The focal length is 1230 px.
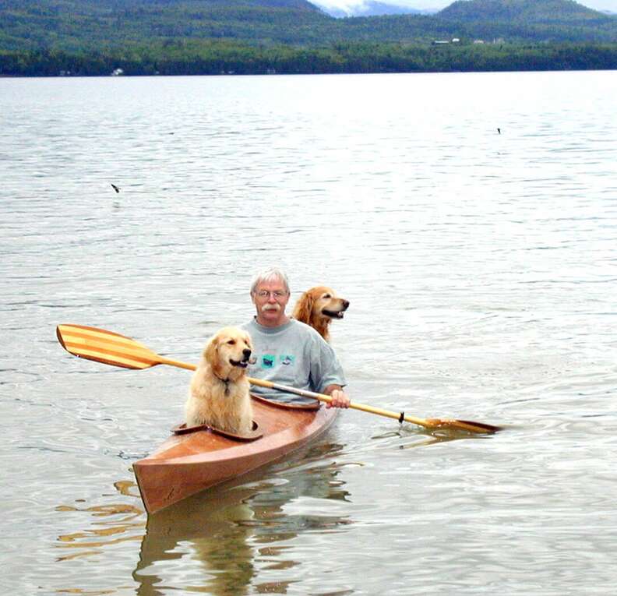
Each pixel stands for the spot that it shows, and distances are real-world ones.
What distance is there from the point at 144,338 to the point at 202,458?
20.7 ft

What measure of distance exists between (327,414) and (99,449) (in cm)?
206

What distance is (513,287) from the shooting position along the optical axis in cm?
1886

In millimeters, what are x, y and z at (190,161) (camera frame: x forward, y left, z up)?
(45094, 4321, 4991)

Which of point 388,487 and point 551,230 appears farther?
point 551,230

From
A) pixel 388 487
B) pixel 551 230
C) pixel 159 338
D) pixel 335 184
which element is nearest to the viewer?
pixel 388 487

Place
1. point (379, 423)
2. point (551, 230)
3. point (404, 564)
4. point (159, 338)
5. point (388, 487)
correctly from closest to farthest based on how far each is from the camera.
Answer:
point (404, 564), point (388, 487), point (379, 423), point (159, 338), point (551, 230)

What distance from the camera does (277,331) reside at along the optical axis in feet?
34.3

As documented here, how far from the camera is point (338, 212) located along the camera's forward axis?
97.6 ft

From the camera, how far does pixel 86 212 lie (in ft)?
97.0

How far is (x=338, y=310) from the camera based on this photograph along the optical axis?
11.6m

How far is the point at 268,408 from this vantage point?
10.4m

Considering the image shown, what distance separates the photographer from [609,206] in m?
29.5

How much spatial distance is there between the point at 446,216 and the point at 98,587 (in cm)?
2183

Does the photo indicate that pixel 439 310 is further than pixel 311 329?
Yes

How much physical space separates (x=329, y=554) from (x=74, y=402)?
16.6 ft

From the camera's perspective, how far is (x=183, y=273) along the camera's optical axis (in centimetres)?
2028

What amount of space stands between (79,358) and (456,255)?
9.59m

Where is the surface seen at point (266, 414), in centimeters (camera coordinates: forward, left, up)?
(1036, 35, -98)

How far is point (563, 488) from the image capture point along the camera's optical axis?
9.66m

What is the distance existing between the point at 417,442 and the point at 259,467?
1815mm

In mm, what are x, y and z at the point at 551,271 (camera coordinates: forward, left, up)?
(20188, -3990, 434)

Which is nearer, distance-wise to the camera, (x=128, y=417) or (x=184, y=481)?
(x=184, y=481)
